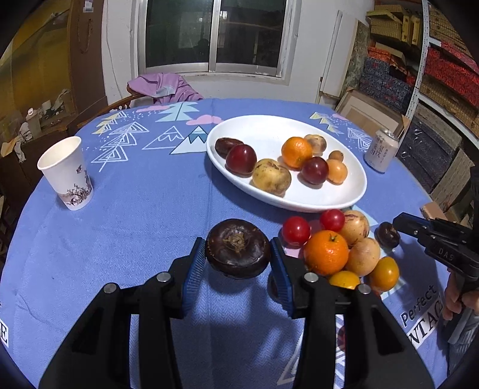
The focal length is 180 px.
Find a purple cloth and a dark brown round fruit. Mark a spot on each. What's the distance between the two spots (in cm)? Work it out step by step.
Purple cloth: pixel (167, 88), depth ≈ 82.4 cm
Dark brown round fruit: pixel (236, 250), depth ≈ 10.7 cm
Gap across the image ≈ 73.0 cm
Depth gap = 82.4 - 10.7 = 71.7 cm
Total distance = √(gap across the image² + depth gap²) = √(73.0² + 71.7²) = 102.3 cm
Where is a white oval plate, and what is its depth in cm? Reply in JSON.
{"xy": [265, 133], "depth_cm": 34.3}
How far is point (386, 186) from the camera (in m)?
0.289
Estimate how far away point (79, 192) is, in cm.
17.6
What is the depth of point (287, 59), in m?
1.108
